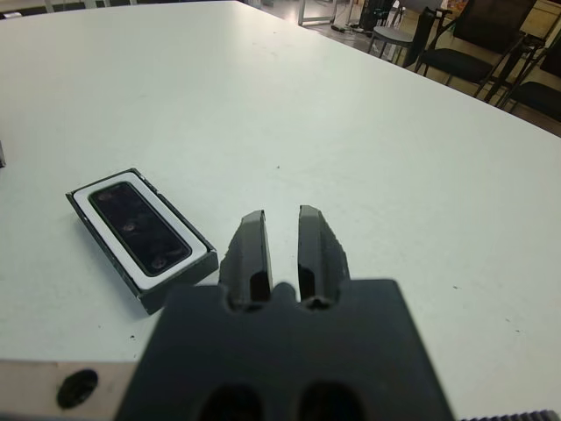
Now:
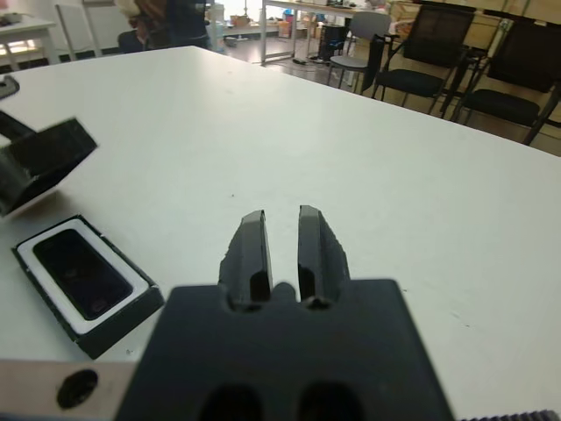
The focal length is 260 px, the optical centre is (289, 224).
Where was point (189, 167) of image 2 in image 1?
[237, 131]
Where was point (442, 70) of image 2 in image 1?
[493, 55]
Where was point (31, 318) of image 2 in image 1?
[85, 267]
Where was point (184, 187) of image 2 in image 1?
[232, 151]
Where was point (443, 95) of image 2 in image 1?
[490, 82]
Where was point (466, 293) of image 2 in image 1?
[522, 298]
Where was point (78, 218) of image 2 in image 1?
[133, 172]
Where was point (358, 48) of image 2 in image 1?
[405, 21]
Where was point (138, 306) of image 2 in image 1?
[198, 268]
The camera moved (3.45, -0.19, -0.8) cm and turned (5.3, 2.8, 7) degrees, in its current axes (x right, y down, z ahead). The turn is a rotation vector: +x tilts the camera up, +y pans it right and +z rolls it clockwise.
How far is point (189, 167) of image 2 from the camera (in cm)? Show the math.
Same point in image 1: (237, 131)
Lens distortion: small
With the camera's turn undone = (237, 131) rotated by (-5.3, -2.8, -7) degrees = (216, 164)
Parallax in x = 216 - 189 = 27 px
Pixels from centre = 216 - 289 = -73 px
Depth = (focal length * move right - pixels from centre * move ahead) / parallax = (260 * 3.45 - (-73) * (-0.8)) / 27 = (897 - 58.4) / 27 = 838.6 / 27 = 31.1 cm
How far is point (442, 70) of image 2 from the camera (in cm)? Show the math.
Same point in image 1: (493, 55)
Lens distortion: small
With the camera's turn undone = (493, 55) rotated by (-5.3, -2.8, -7) degrees = (444, 72)
Parallax in x = 444 - 442 = 2 px, too small to triangulate
Depth by eye ~ 249.0 cm
